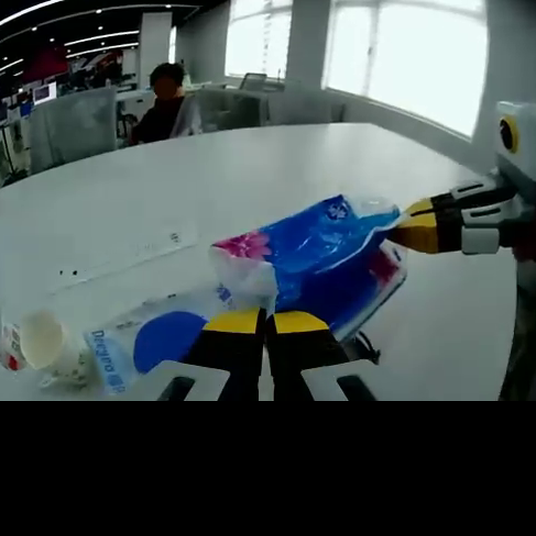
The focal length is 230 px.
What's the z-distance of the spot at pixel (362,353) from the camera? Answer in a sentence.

The depth is 221 millimetres.

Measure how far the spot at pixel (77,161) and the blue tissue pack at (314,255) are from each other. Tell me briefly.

~857 millimetres

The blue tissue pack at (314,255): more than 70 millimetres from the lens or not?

yes

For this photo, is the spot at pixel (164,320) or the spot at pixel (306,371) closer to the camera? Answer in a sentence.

The closer one is the spot at pixel (306,371).

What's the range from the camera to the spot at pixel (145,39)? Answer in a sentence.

The spot at pixel (145,39) sits about 3786 millimetres away.

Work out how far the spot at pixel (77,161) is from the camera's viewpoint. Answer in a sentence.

I'd say 610 millimetres.

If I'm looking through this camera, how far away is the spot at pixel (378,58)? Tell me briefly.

Depth: 1940 millimetres.

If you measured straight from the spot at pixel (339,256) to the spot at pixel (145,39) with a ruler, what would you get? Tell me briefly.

Around 5841 millimetres.

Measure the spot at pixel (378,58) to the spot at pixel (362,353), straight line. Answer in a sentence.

The distance is about 2628 millimetres.

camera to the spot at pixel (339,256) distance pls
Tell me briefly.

Somewhere near 130 millimetres.

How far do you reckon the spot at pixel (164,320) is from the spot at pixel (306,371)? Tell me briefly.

About 258 millimetres apart.

